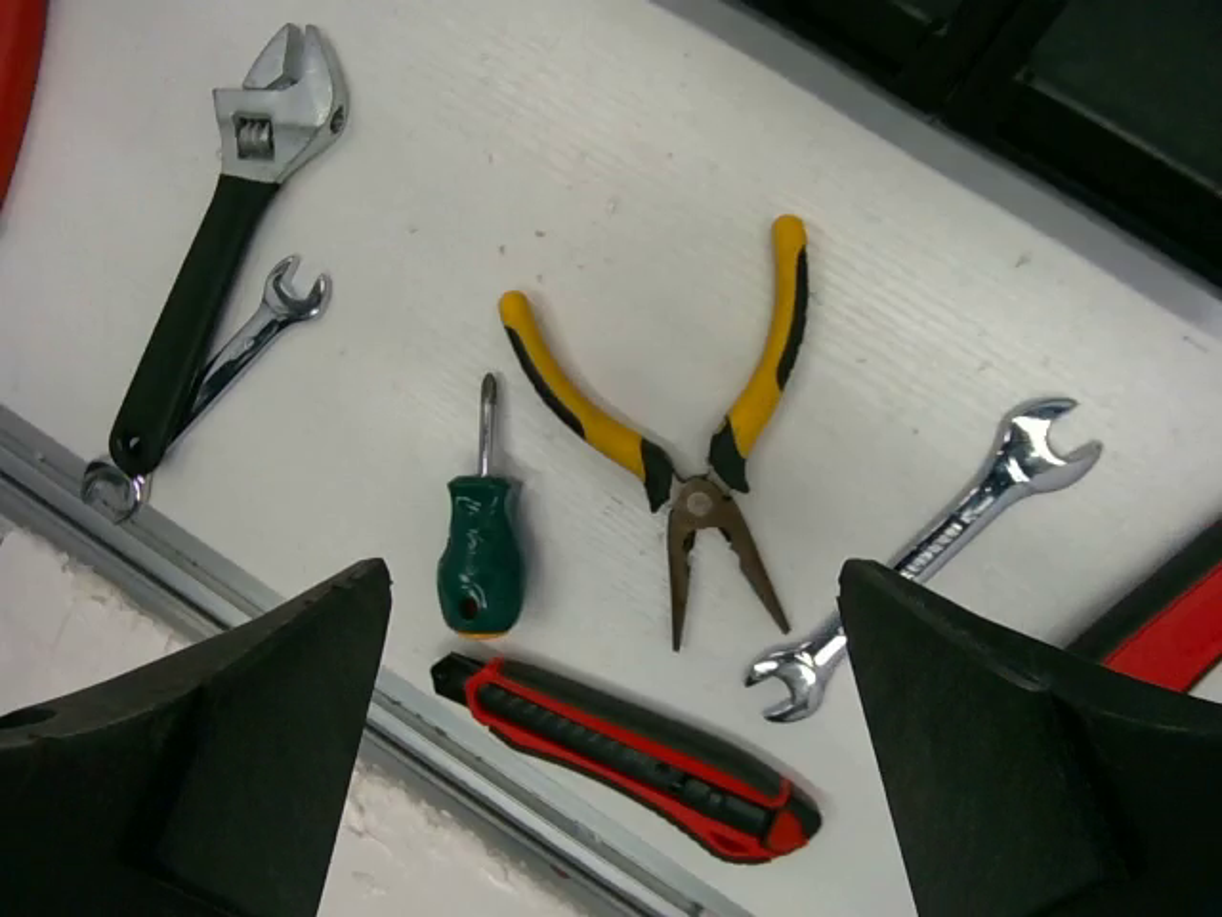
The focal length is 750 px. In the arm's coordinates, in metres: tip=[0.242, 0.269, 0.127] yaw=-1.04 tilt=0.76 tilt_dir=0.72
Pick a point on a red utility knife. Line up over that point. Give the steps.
Red utility knife: pixel (745, 812)
Where the gripper would land: (675, 492)
Gap right in the image ≈ 0.026 m
Gap up in the image ≈ -0.121 m
Image right, in the arm's axes = (cos(yaw), sin(yaw)) = (cos(-1.04), sin(-1.04)) = (0.506, -0.862)
Image up, in the arm's axes = (-sin(yaw), cos(yaw)) = (0.862, 0.506)
Move = gap right * image right + gap up * image up = 0.026 * (0.506, -0.862) + (-0.121) * (0.862, 0.506) = (-0.091, -0.084) m
Goal = tip + move = (0.242, 0.269) + (-0.091, -0.084) = (0.151, 0.185) m
Length of the move = sqrt((-0.091)^2 + (-0.084)^2) = 0.124 m
Lined up before the move (within 0.02 m)? 0.124 >= 0.02, so no
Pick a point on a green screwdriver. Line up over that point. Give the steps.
Green screwdriver: pixel (482, 581)
Where the gripper would land: (675, 492)
Gap right in the image ≈ -0.068 m
Gap up in the image ≈ -0.031 m
Image right, in the arm's axes = (cos(yaw), sin(yaw)) = (cos(-1.04), sin(-1.04)) = (0.506, -0.862)
Image up, in the arm's axes = (-sin(yaw), cos(yaw)) = (0.862, 0.506)
Move = gap right * image right + gap up * image up = -0.068 * (0.506, -0.862) + (-0.031) * (0.862, 0.506) = (-0.061, 0.043) m
Goal = tip + move = (0.242, 0.269) + (-0.061, 0.043) = (0.181, 0.312) m
Length of the move = sqrt((-0.061)^2 + 0.043^2) = 0.075 m
Lined up before the move (within 0.02 m)? 0.075 >= 0.02, so no
